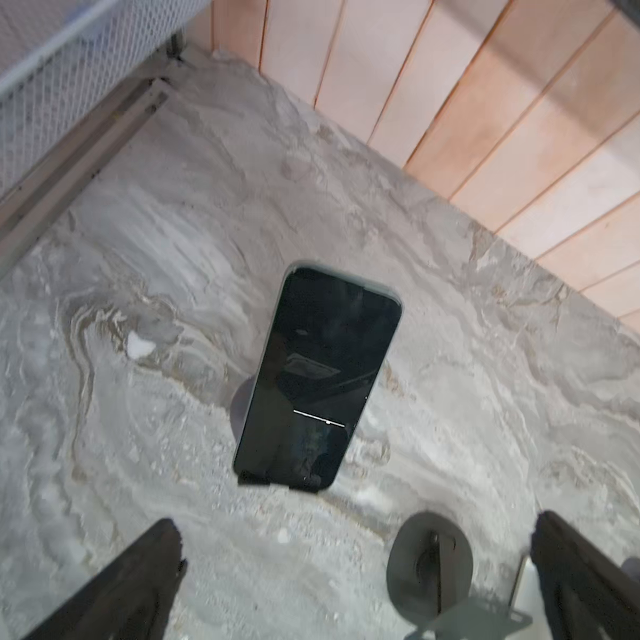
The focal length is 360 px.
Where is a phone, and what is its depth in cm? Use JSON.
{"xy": [339, 314], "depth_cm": 20.4}
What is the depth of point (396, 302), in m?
0.207
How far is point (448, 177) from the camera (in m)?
0.416
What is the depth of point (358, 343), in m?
0.218
